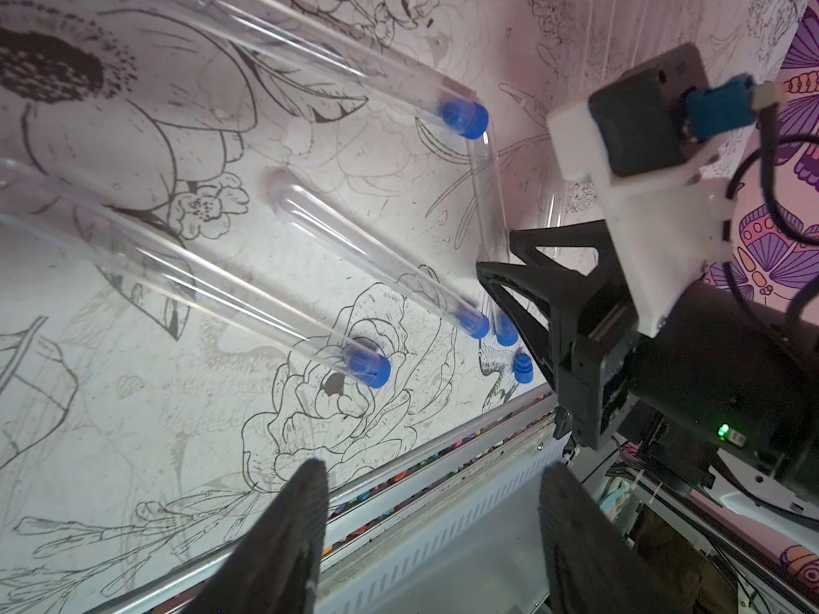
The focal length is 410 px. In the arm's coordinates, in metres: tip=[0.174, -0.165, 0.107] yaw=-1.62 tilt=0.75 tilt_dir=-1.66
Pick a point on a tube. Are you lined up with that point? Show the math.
Tube: pixel (1, 188)
Going straight down, the gripper lands at: (267, 301)
Offset right in the picture ≈ -0.054 m
Offset up in the picture ≈ 0.056 m
Picture right, in the arm's axes = (cos(yaw), sin(yaw)) = (cos(-1.62), sin(-1.62)) = (-0.049, -0.999)
Picture up, in the arm's axes = (-sin(yaw), cos(yaw)) = (0.999, -0.049)
Move = offset right × picture right + offset up × picture up = -0.054 × (-0.049, -0.999) + 0.056 × (0.999, -0.049) = (0.059, 0.051) m
Target = tip + move = (0.174, -0.165) + (0.059, 0.051) = (0.233, -0.114) m
Distance to move = √(0.059² + 0.051²) = 0.078 m
Lined up (within 0.02 m)? 0.078 ≥ 0.02, so no
